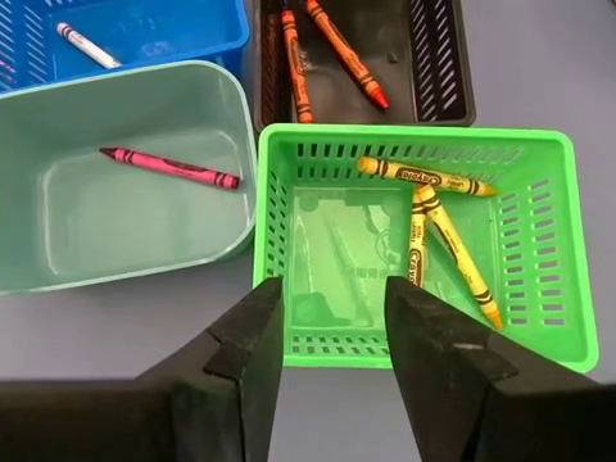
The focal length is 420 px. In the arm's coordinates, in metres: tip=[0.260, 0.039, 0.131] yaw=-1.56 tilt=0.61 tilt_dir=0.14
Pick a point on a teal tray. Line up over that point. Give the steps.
Teal tray: at (16, 220)
Going straight down, the gripper lands at: (334, 319)
Error right in the picture ≈ -0.182 m
Error up in the picture ≈ 0.054 m
Picture right, in the arm's axes = (cos(yaw), sin(yaw)) = (cos(-1.56), sin(-1.56)) = (0.011, -1.000)
Picture up, in the arm's axes = (-sin(yaw), cos(yaw)) = (1.000, 0.011)
Move = error right × picture right + error up × picture up = -0.182 × (0.011, -1.000) + 0.054 × (1.000, 0.011) = (0.052, 0.183) m
Goal = tip + move = (0.260, 0.039) + (0.052, 0.183) = (0.312, 0.222) m
Length of the move = √(0.052² + 0.183²) = 0.190 m
Already lined up (within 0.02 m)? 0.190 ≥ 0.02, so no
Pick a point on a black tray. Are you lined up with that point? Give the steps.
Black tray: at (451, 77)
Going straight down, the gripper lands at: (334, 319)
Error right in the picture ≈ 0.065 m
Error up in the picture ≈ 0.127 m
Picture right, in the arm's axes = (cos(yaw), sin(yaw)) = (cos(-1.56), sin(-1.56)) = (0.011, -1.000)
Picture up, in the arm's axes = (-sin(yaw), cos(yaw)) = (1.000, 0.011)
Move = error right × picture right + error up × picture up = 0.065 × (0.011, -1.000) + 0.127 × (1.000, 0.011) = (0.128, -0.064) m
Goal = tip + move = (0.260, 0.039) + (0.128, -0.064) = (0.388, -0.025) m
Length of the move = √(0.128² + (-0.064)²) = 0.143 m
Lined up (within 0.02 m)? 0.143 ≥ 0.02, so no
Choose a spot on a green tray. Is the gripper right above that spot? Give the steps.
Green tray: at (555, 257)
Going straight down, the gripper lands at: (334, 319)
Error right in the picture ≈ 0.109 m
Error up in the picture ≈ 0.029 m
Picture right, in the arm's axes = (cos(yaw), sin(yaw)) = (cos(-1.56), sin(-1.56)) = (0.011, -1.000)
Picture up, in the arm's axes = (-sin(yaw), cos(yaw)) = (1.000, 0.011)
Move = error right × picture right + error up × picture up = 0.109 × (0.011, -1.000) + 0.029 × (1.000, 0.011) = (0.030, -0.109) m
Goal = tip + move = (0.260, 0.039) + (0.030, -0.109) = (0.290, -0.070) m
Length of the move = √(0.030² + (-0.109)²) = 0.113 m
Lined up (within 0.02 m)? 0.113 ≥ 0.02, so no
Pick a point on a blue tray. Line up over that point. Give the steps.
Blue tray: at (182, 26)
Going straight down, the gripper lands at: (334, 319)
Error right in the picture ≈ -0.100 m
Error up in the picture ≈ 0.196 m
Picture right, in the arm's axes = (cos(yaw), sin(yaw)) = (cos(-1.56), sin(-1.56)) = (0.011, -1.000)
Picture up, in the arm's axes = (-sin(yaw), cos(yaw)) = (1.000, 0.011)
Move = error right × picture right + error up × picture up = -0.100 × (0.011, -1.000) + 0.196 × (1.000, 0.011) = (0.195, 0.102) m
Goal = tip + move = (0.260, 0.039) + (0.195, 0.102) = (0.455, 0.141) m
Length of the move = √(0.195² + 0.102²) = 0.220 m
Already lined up (within 0.02 m)? 0.220 ≥ 0.02, so no
